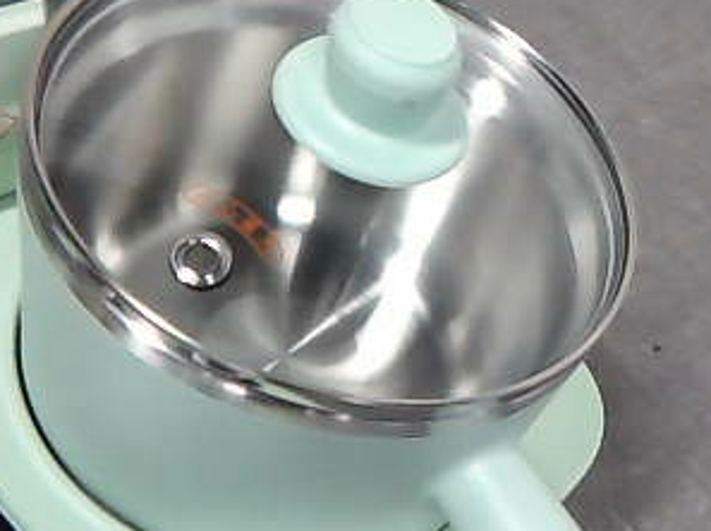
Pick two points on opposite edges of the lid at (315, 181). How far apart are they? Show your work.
True size ≈ 15.4 cm
Edges: (28, 114), (629, 255)
Size in pixels = √((629 - 28)² + (255 - 114)²) = 617 px
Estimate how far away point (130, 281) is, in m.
0.290
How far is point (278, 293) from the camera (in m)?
0.310
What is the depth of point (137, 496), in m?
0.285
